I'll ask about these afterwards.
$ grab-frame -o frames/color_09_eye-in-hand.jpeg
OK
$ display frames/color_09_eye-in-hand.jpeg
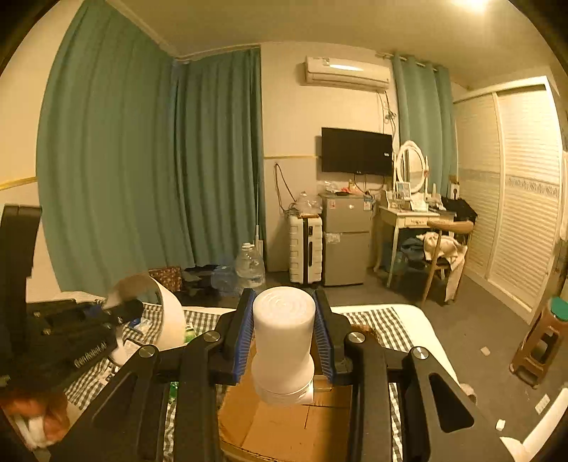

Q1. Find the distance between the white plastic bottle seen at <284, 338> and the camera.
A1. Roughly 3.8 in.

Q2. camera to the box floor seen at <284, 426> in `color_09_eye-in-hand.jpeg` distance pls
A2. Roughly 11.4 in.

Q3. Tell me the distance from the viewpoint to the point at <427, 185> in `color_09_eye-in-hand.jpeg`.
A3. Roughly 72.5 in.

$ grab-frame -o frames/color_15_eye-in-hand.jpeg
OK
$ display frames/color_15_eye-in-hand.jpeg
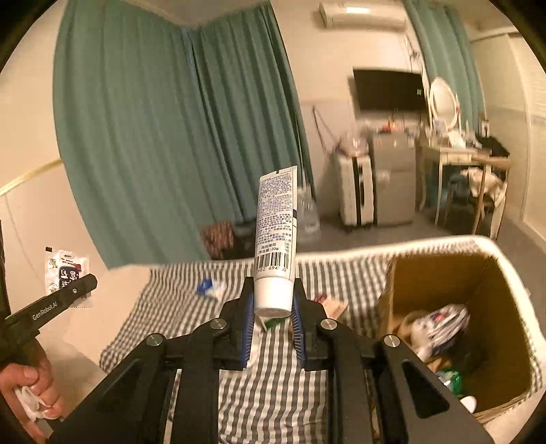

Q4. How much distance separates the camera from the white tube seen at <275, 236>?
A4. Roughly 4.3 in.

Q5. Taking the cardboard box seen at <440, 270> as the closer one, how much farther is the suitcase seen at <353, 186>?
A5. Roughly 49.4 in.

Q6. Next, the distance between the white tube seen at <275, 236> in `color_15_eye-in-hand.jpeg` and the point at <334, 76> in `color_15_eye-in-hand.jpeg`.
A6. Roughly 78.8 in.

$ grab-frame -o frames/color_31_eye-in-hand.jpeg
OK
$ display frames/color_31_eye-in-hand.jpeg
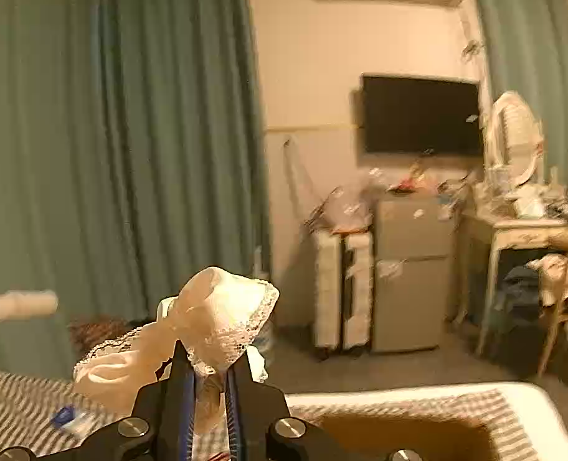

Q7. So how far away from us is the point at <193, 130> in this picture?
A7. Roughly 82.0 in.

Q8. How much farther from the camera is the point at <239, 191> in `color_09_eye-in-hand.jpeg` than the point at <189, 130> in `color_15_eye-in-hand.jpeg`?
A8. 19.1 in.

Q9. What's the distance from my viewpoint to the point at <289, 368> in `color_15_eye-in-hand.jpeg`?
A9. Roughly 12.5 in.

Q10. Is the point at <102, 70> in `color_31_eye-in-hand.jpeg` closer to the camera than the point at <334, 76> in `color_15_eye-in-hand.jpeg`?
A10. Nope.

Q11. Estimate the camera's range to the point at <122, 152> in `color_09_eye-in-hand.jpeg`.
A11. Roughly 44.5 in.

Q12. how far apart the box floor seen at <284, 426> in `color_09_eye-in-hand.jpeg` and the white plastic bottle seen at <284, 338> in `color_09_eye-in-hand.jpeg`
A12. Roughly 13.9 in.

